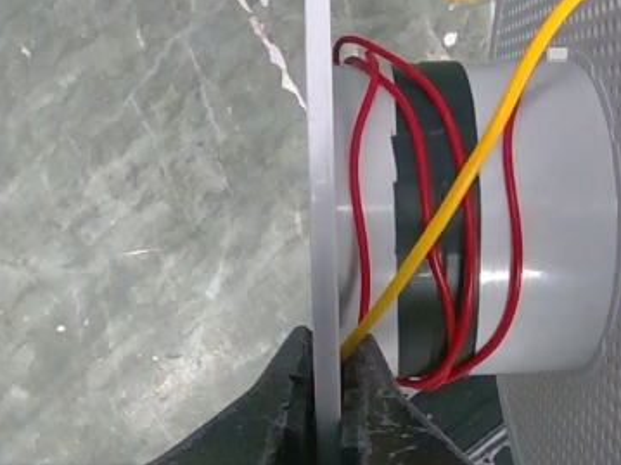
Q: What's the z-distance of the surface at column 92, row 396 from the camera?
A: Approximately 35.5 centimeters
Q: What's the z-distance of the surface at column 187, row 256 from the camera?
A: Approximately 35.7 centimeters
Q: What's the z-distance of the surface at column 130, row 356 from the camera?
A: Approximately 35.7 centimeters
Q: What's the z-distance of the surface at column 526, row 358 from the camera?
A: Approximately 16.5 centimeters
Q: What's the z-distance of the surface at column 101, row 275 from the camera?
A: Approximately 34.7 centimeters
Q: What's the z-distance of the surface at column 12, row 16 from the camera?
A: Approximately 32.2 centimeters
